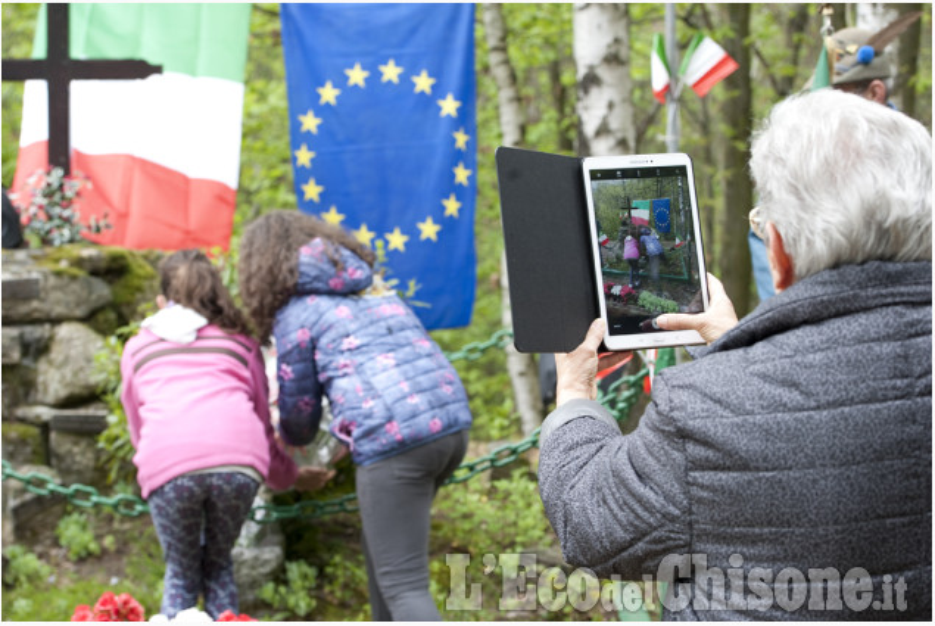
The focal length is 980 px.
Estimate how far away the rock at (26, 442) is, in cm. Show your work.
Endpoints: (2, 442), (46, 442)
Actual size ≈ 23.5 cm
Size in pixels = 46 − 2 = 44 px
Distance from the camera = focal length × actual size / size in pixels = 980 × 23.5 / 44 = 523.4 cm
